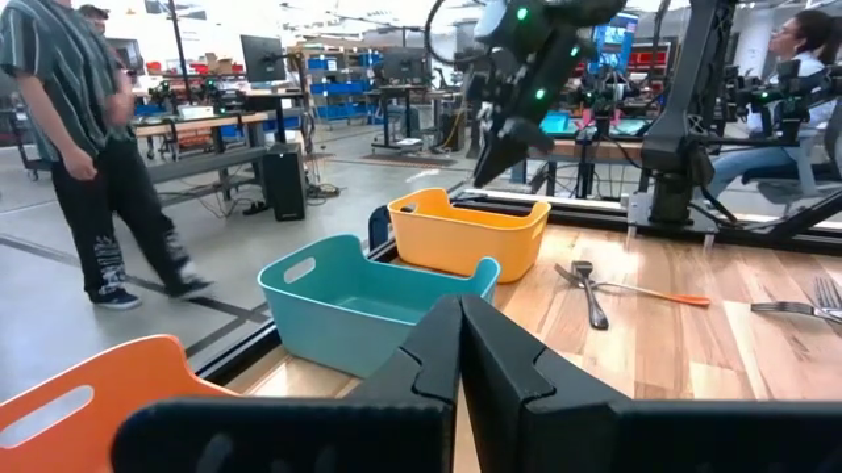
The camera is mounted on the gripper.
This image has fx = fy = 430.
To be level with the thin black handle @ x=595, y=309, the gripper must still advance 31.3 centimeters.
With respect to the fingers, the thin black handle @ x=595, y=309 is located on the right.
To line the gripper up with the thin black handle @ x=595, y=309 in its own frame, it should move 17.5 centimeters to the right and 17.3 centimeters down.
